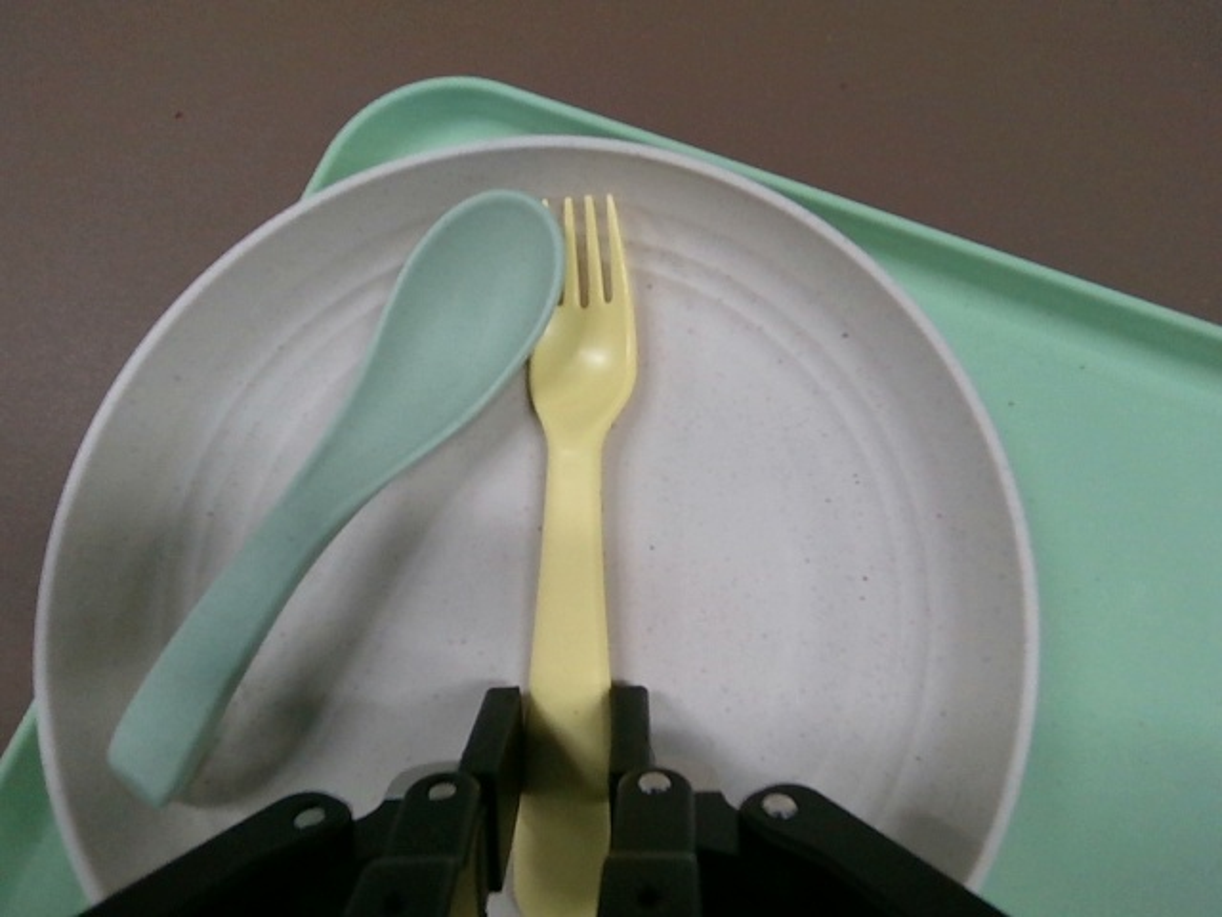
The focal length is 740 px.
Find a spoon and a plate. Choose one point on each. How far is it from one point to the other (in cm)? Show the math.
Spoon: at (472, 300), depth ~ 16.5 cm
Plate: at (821, 577), depth ~ 16.4 cm
Gap in the image plane ~ 9.9 cm
Depth gap = 16.5 - 16.4 = 0.1 cm
Distance = sqrt(gap in the image plane**2 + depth gap**2) = sqrt(9.9**2 + 0.1**2) = 9.9 cm
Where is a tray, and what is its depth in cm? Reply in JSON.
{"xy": [1096, 381], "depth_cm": 17.5}
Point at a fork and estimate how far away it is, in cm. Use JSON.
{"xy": [583, 362], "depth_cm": 16.4}
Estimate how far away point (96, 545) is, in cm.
15.2
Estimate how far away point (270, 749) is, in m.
0.16
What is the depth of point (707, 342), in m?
0.17
